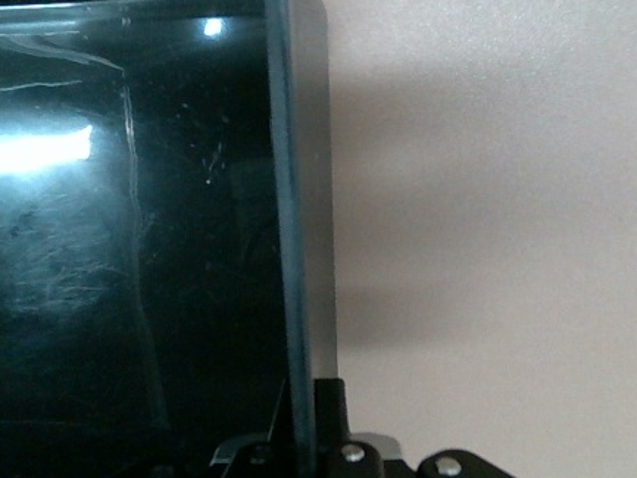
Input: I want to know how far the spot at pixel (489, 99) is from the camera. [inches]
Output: 9 inches
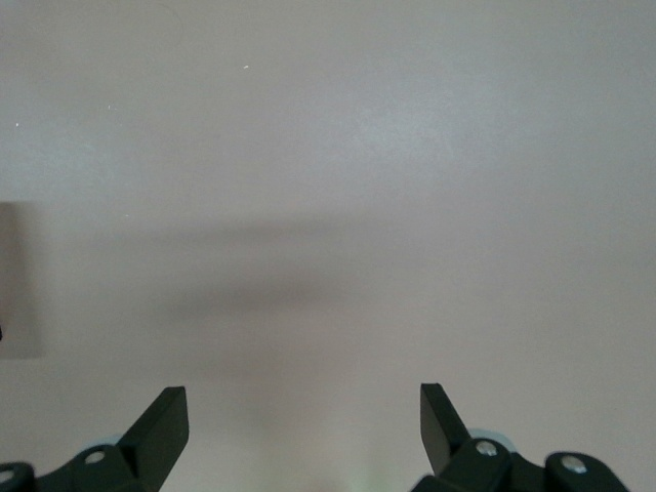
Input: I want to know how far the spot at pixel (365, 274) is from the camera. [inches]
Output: 23 inches
